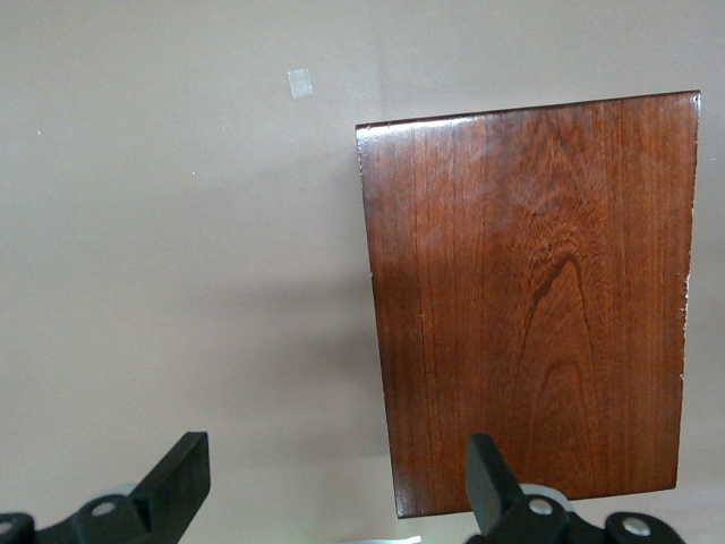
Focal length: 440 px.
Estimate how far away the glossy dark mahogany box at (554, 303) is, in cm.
35.7
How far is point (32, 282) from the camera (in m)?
0.56
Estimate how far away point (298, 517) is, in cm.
63.7
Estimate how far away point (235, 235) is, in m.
0.55
